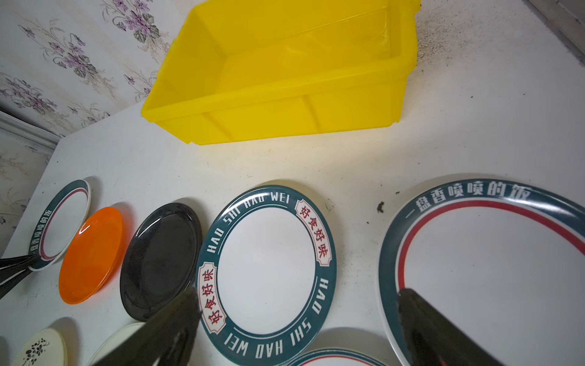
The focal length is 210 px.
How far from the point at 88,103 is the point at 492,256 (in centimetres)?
89.8

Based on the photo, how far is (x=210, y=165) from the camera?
0.354m

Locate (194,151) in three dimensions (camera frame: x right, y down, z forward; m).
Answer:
(-0.190, -0.052, 0.383)

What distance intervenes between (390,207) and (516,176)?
0.378 ft

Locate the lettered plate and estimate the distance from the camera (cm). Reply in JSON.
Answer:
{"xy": [269, 269], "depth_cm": 24.1}

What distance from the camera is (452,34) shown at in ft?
0.907

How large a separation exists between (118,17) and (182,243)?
47.0 cm

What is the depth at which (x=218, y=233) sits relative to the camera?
0.911ft

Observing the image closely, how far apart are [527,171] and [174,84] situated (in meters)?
0.472

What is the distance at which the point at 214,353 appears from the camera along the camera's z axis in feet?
0.769

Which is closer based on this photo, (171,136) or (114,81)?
(171,136)

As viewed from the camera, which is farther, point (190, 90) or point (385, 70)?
point (190, 90)

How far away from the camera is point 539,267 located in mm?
165

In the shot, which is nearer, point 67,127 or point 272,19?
point 272,19

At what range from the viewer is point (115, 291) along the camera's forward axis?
0.327 meters

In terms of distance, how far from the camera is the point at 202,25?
1.299 feet

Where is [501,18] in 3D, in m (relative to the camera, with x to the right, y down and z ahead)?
(0.260, -0.195, 0.260)

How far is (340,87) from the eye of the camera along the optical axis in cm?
20.1
